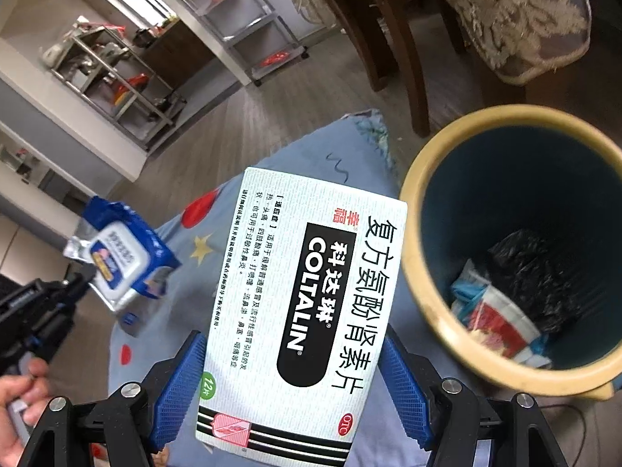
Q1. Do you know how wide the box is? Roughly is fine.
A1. 0.07 metres

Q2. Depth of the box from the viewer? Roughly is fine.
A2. 0.11 metres

